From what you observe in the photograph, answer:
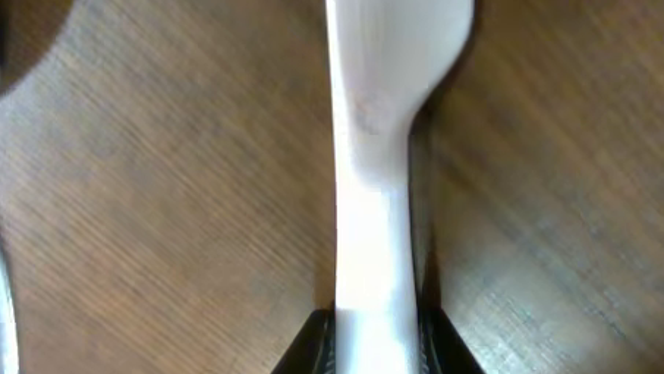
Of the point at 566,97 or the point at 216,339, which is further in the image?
the point at 216,339

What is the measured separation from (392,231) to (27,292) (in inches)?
3.16

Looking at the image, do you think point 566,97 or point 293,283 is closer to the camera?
point 566,97

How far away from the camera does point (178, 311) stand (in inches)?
4.14

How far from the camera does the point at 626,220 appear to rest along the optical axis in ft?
0.264

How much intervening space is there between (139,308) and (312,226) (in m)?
0.044

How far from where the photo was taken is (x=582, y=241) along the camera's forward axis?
0.084m

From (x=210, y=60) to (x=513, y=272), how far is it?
0.220ft

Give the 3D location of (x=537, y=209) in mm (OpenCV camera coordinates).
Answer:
(37, 4, 83)

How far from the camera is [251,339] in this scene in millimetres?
105

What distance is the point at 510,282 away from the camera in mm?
89

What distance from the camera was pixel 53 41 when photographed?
8.5 cm

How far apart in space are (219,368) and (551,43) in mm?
95

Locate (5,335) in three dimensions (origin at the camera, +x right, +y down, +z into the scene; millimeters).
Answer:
(-72, 33, 115)

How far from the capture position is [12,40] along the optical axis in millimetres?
86

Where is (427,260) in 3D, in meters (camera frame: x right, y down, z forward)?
(0.018, 0.014, 0.090)

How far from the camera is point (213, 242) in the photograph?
97 mm

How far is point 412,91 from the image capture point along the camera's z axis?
7.7cm

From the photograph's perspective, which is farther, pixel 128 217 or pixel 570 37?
pixel 128 217

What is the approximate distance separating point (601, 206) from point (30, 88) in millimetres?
104

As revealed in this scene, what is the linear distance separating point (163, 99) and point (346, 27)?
3.5 cm
